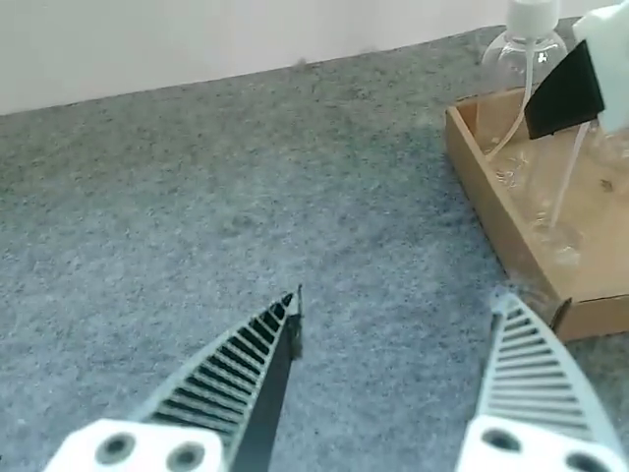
The depth of the point at (66,332) is 27.4 centimetres.
Of the two, the point at (92,357) and the point at (229,180), the farther is the point at (229,180).
In this image, the depth of the point at (118,406) is roughly 23.6 centimetres.
The depth of the point at (229,145) is 36.9 centimetres.
From where the picture was taken, the point at (28,81) is about 44.8 centimetres away.
The point at (522,209) lies at roughly 27.2 centimetres from the camera.
